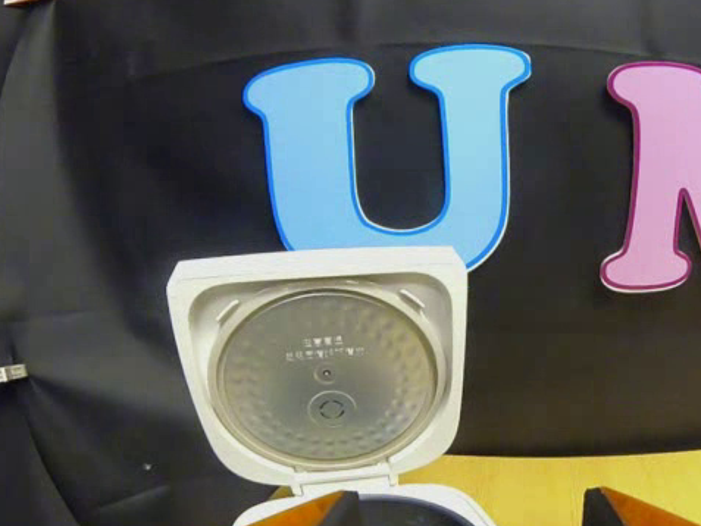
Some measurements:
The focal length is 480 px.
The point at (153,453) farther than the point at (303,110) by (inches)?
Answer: 7.1 in
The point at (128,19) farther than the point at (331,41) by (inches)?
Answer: 3.0 in
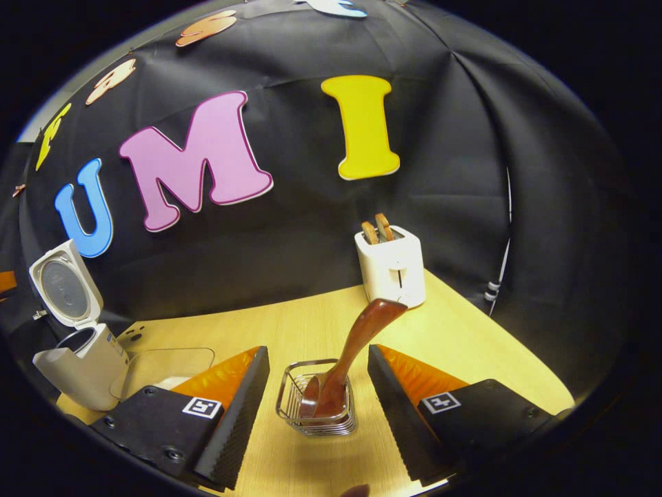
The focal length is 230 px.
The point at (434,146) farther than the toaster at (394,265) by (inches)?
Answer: 2.5 in
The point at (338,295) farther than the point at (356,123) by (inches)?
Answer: 6.7 in
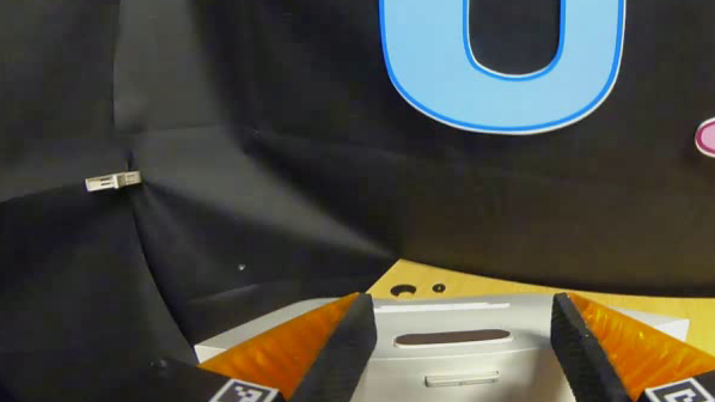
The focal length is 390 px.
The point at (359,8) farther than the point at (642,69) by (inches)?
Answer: 5.2 in
